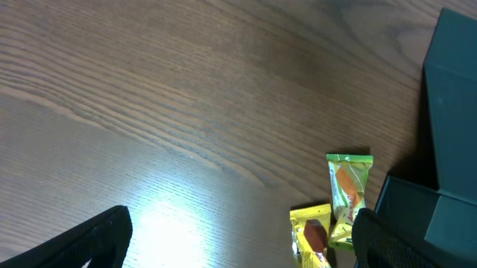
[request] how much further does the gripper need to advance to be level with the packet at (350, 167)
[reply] 0.188 metres
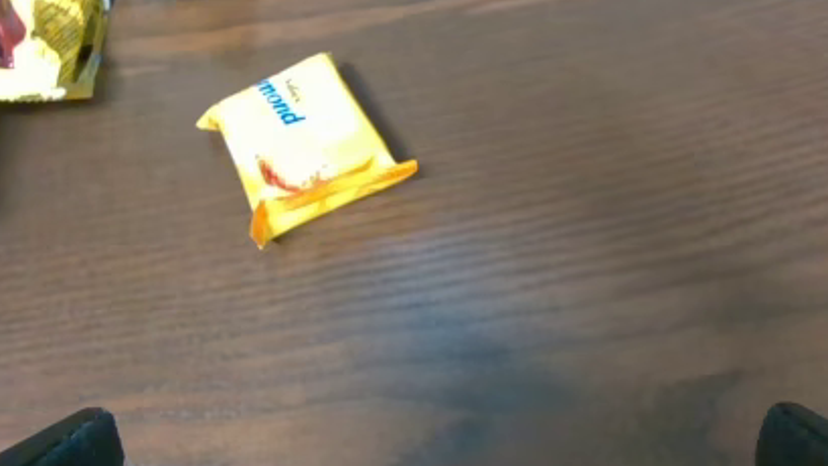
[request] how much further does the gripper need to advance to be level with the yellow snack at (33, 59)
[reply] 0.190 metres
